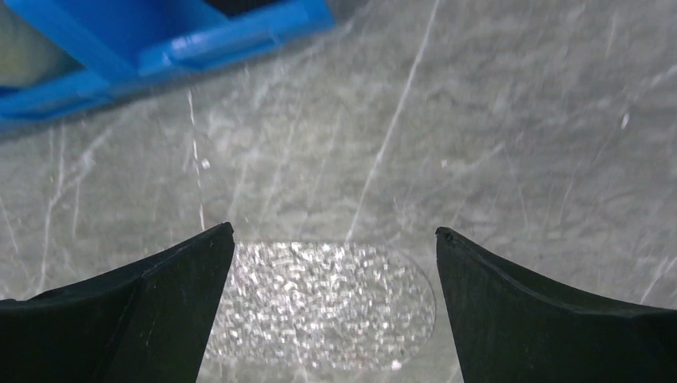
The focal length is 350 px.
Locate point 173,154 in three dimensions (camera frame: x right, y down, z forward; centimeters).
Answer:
(-15.2, -3.2, 30.7)

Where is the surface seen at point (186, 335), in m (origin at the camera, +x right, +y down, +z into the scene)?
(-0.050, 0.046, 0.108)

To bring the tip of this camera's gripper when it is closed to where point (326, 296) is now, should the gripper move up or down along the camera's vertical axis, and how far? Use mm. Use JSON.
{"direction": "down", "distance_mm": 75}

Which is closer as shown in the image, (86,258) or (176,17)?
(176,17)

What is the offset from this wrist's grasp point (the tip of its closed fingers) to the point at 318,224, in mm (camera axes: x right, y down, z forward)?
(-16, 11, 146)

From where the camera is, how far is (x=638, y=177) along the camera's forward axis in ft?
0.823

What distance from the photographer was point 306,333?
12.36 inches

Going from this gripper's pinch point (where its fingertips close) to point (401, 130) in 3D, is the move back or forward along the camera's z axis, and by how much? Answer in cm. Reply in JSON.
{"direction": "forward", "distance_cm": 12.3}

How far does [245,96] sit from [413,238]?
0.182 meters

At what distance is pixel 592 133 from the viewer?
0.251 metres

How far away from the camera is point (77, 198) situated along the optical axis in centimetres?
33.1

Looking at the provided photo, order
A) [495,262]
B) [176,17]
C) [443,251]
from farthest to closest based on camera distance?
[176,17] → [443,251] → [495,262]

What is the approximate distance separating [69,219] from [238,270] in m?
0.181

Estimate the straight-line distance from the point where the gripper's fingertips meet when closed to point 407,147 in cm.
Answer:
14.6

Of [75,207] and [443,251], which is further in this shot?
[75,207]

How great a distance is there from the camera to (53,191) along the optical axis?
334 millimetres

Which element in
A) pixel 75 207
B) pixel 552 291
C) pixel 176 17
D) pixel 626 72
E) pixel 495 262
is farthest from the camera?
pixel 75 207

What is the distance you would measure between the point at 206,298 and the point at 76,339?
0.196ft

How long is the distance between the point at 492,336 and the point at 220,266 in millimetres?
100

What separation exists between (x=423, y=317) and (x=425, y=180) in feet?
0.384

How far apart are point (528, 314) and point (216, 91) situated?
0.936ft

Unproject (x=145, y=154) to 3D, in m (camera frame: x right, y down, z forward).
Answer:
(-0.180, -0.032, 0.312)

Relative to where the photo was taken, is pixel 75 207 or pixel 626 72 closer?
pixel 626 72

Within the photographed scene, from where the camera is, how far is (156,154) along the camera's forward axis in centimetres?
31.0

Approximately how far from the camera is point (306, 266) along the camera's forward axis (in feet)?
0.995

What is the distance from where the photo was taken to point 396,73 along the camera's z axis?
266 mm

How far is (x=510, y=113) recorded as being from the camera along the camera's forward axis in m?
0.258
